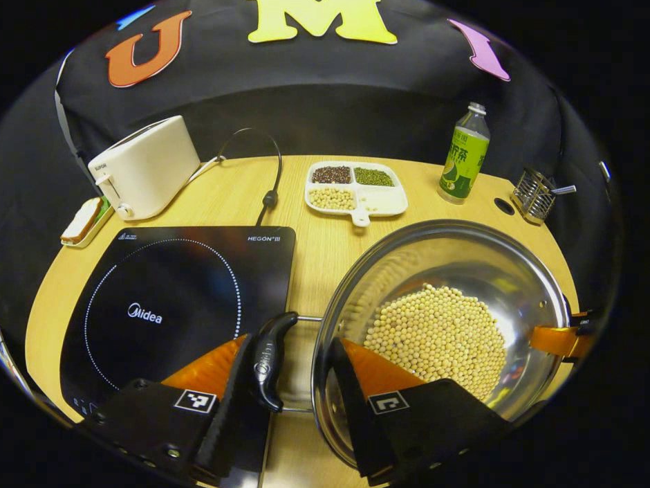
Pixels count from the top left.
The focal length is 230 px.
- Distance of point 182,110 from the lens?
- 36.9 cm
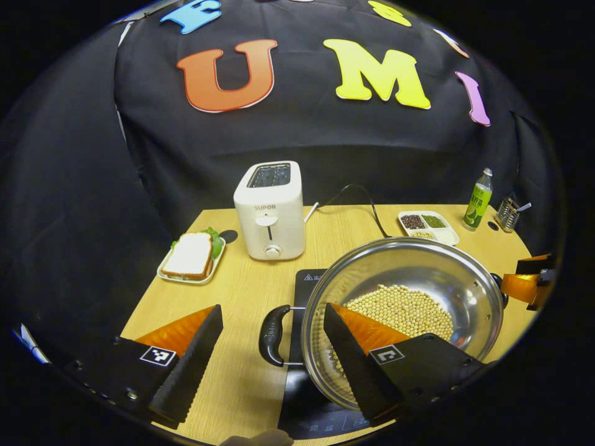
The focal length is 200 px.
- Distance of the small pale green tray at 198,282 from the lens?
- 33.1 cm
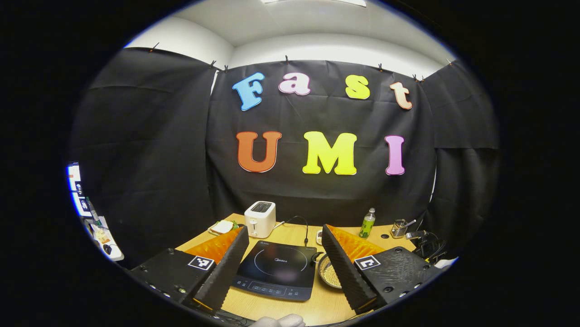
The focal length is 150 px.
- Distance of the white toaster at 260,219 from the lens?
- 58.3 cm
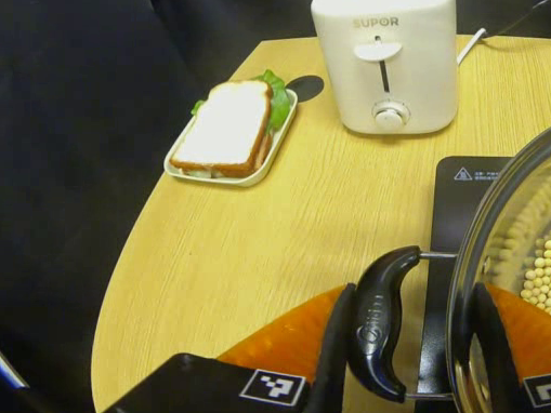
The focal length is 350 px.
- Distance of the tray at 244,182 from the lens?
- 34.7 cm
